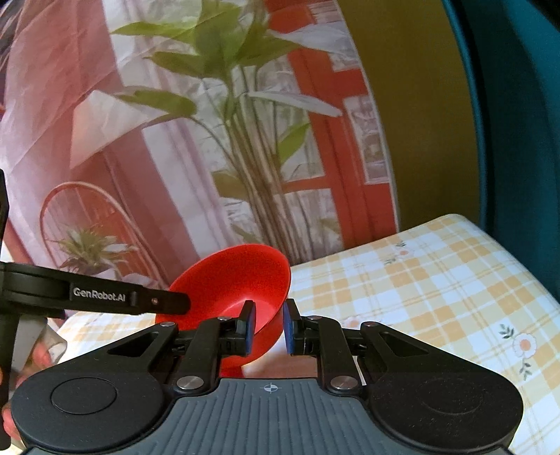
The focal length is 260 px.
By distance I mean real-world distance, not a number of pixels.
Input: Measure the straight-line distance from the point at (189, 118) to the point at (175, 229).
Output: 22.3 cm
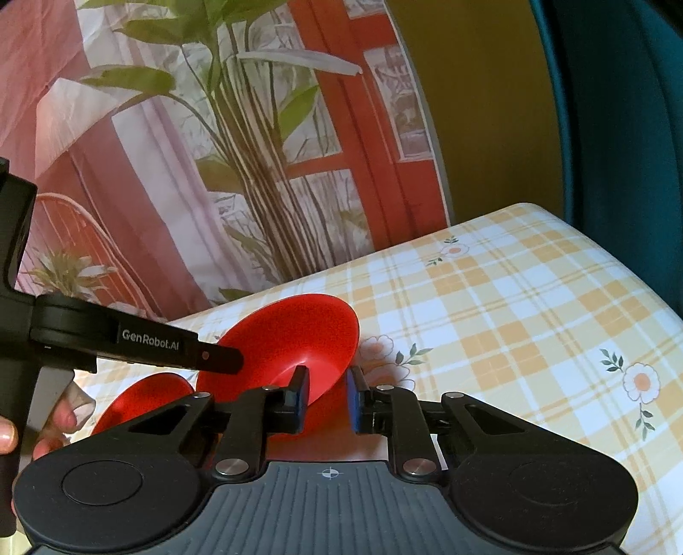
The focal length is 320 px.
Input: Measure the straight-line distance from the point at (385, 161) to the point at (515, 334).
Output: 26.7 cm
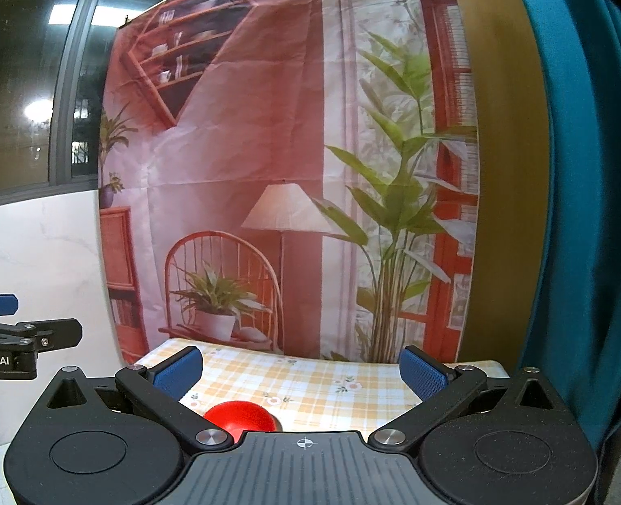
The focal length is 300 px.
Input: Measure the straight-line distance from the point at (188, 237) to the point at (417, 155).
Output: 69.0 cm
